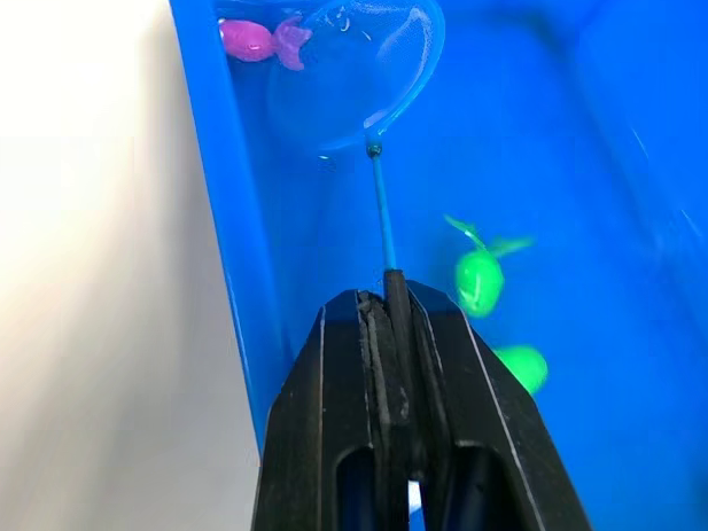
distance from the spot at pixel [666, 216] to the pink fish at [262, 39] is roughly 20 centimeters
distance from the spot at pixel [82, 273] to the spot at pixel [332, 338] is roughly 15 centimeters
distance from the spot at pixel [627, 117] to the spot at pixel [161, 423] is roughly 24 centimeters
